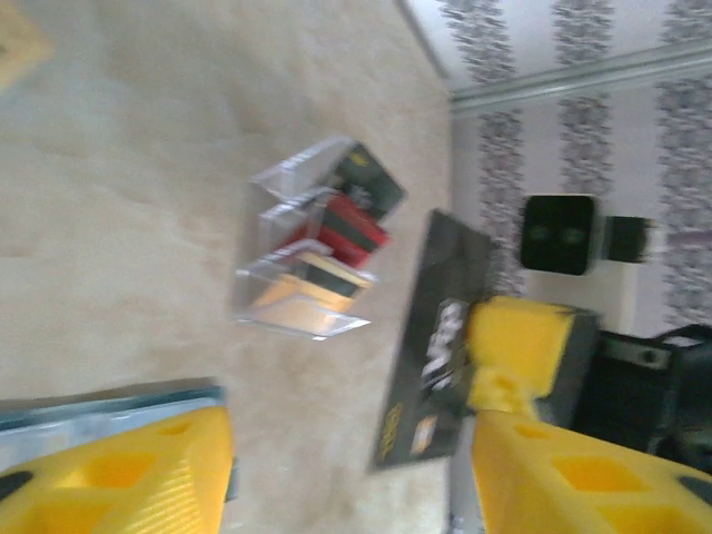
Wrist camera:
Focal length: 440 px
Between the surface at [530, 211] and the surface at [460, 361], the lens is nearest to the surface at [460, 361].
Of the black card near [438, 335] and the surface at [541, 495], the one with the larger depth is the black card near [438, 335].
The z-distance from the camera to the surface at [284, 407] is 12.3 in.
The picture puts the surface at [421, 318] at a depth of 5.6 in.
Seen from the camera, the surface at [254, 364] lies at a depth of 11.2 in.
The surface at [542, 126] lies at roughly 29.1 in from the camera.
